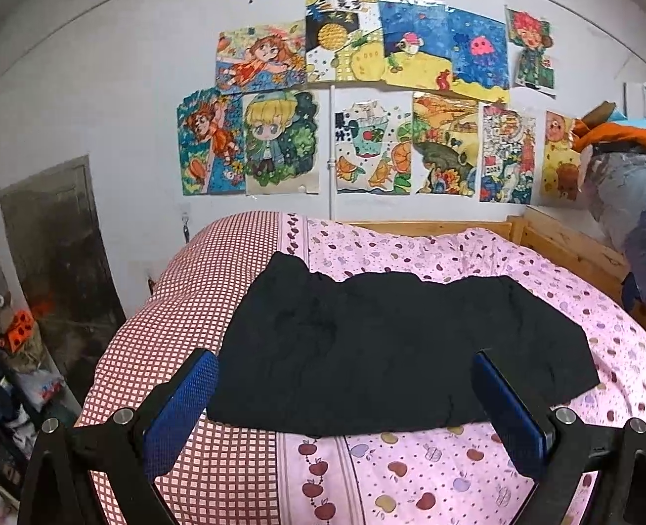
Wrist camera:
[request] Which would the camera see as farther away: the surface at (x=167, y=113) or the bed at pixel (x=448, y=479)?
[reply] The surface at (x=167, y=113)
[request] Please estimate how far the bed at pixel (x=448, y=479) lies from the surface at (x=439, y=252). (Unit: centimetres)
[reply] About 62.6cm
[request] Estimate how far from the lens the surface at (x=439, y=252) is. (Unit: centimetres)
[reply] About 77.4cm
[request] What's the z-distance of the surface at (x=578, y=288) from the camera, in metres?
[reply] About 0.523m
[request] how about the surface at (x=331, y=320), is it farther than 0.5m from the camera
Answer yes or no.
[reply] No
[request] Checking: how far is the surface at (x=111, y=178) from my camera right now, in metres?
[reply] About 0.987m
